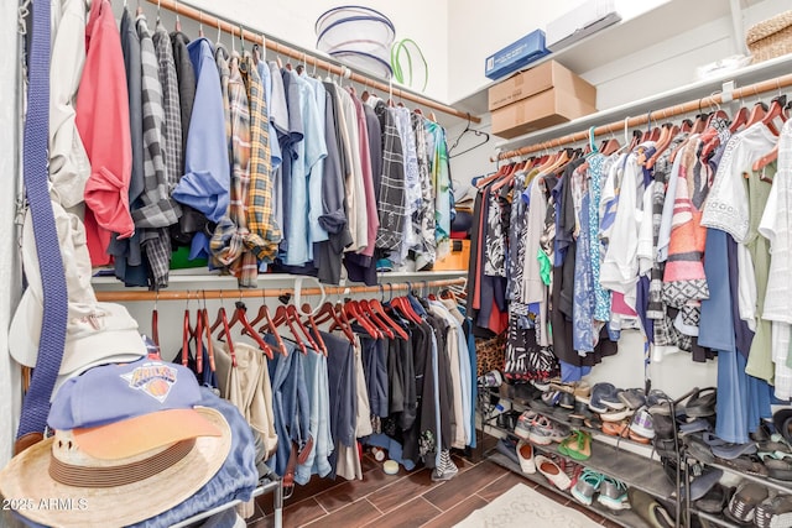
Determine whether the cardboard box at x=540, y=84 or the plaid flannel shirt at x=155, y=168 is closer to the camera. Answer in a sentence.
Looking at the cardboard box at x=540, y=84 and the plaid flannel shirt at x=155, y=168, what sits nearer the lens is the plaid flannel shirt.
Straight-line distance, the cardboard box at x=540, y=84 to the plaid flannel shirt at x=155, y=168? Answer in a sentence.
The plaid flannel shirt at x=155, y=168 lies at a distance from the cardboard box at x=540, y=84 of about 166.7 centimetres.
